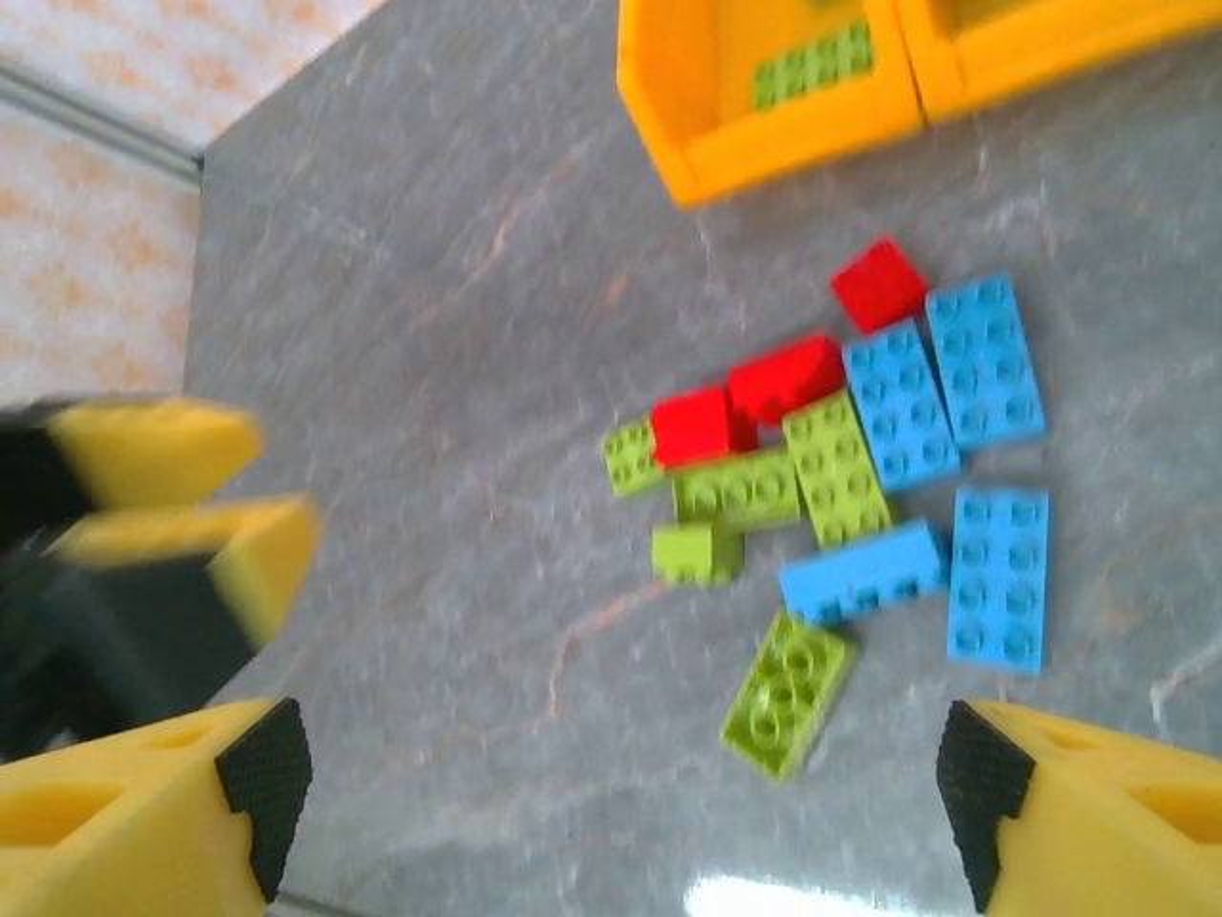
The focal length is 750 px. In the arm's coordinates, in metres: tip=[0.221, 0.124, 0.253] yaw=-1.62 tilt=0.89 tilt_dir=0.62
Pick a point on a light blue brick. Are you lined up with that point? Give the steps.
Light blue brick: pixel (999, 562)
Where the gripper would land if lowered straight down: (994, 648)
Error right in the picture ≈ 0.005 m
Error up in the picture ≈ 0.030 m
Picture right, in the arm's axes = (cos(yaw), sin(yaw)) = (cos(-1.62), sin(-1.62)) = (-0.049, -0.999)
Picture up, in the arm's axes = (-sin(yaw), cos(yaw)) = (0.999, -0.049)
Move = error right × picture right + error up × picture up = 0.005 × (-0.049, -0.999) + 0.030 × (0.999, -0.049) = (0.030, -0.006) m
New position = tip + move = (0.221, 0.124) + (0.030, -0.006) = (0.251, 0.118) m
Length of the move = √(0.030² + (-0.006)²) = 0.031 m
Lined up (within 0.02 m)? 0.031 ≥ 0.02, so no
